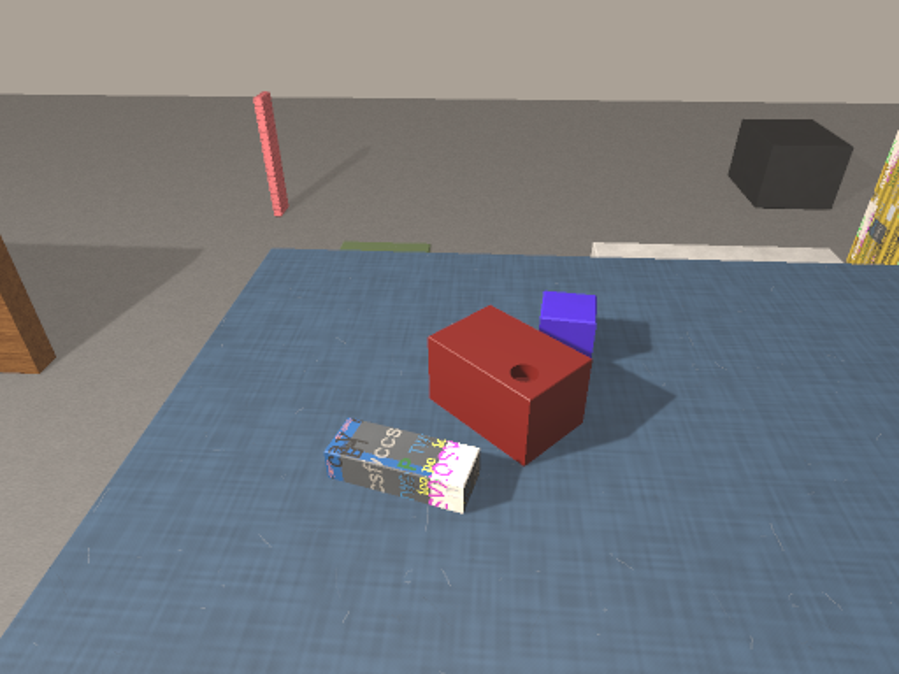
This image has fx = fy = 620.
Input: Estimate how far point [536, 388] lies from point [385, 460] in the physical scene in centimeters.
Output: 8.9
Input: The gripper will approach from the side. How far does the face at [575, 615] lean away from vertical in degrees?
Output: 90
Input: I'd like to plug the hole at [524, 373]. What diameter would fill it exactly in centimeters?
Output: 1.6
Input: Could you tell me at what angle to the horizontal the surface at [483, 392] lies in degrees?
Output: 90
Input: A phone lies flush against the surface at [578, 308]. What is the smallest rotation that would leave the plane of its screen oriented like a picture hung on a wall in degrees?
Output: 90
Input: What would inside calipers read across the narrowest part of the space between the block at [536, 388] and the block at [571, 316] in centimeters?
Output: 2.7
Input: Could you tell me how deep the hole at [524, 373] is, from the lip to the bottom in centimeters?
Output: 0.9
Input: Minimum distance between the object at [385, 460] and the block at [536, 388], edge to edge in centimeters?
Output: 2.3
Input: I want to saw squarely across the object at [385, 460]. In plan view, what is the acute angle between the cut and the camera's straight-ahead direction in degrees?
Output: 19
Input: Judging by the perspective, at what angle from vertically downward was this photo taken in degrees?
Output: 56
